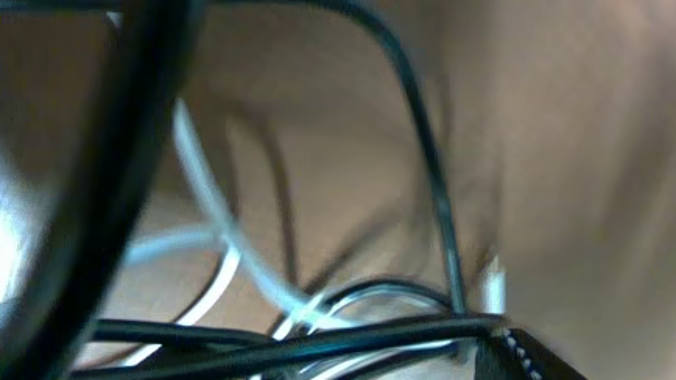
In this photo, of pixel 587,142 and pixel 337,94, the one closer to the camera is pixel 337,94.
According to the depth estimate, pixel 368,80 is 0.13 m from the camera.
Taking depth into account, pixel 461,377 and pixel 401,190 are 0.11 m apart.
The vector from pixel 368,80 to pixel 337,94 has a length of 0.01 m.
